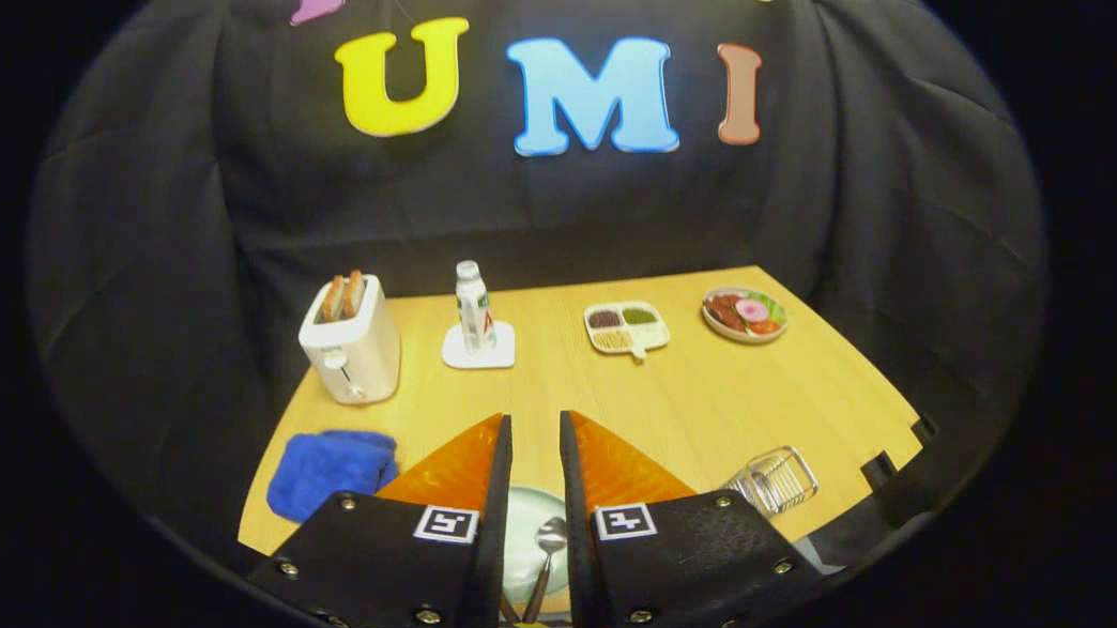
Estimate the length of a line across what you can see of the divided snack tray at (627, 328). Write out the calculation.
Actual size ≈ 16.3 cm
Opposite edges: (586, 331), (668, 331)
Apparent size = 668 - 586 = 82 px
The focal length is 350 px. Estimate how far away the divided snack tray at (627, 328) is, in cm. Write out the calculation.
Distance from the camera = focal length × actual size / apparent size = 350 × 16.3 / 82 = 69.6 cm
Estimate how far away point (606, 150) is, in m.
0.696
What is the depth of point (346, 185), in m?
0.653
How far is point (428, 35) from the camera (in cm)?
52.1
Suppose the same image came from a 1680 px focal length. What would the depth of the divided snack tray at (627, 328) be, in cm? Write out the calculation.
Distance from the camera = focal length × actual size / apparent size = 1680 × 16.3 / 82 = 334.0 cm
